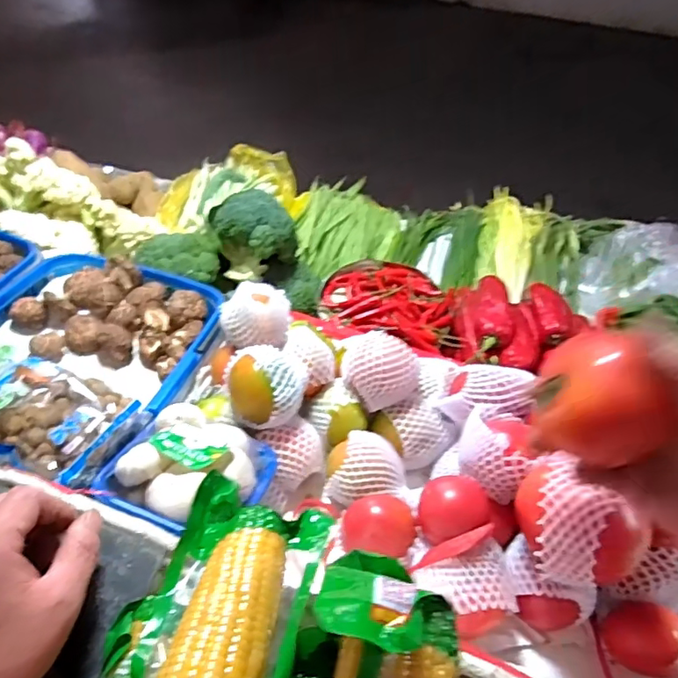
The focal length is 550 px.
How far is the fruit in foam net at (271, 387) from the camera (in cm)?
54.6
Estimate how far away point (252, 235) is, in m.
0.755
